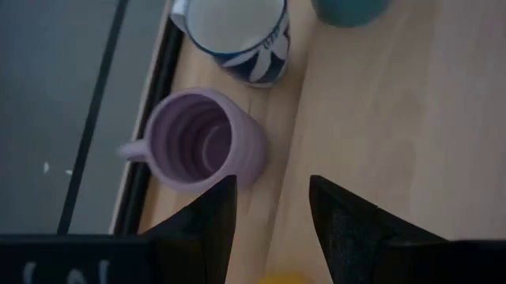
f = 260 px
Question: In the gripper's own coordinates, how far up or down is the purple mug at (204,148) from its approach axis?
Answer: 36 mm down

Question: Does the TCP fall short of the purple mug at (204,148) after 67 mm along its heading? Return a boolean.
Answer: True

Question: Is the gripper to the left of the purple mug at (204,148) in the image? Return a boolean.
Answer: False

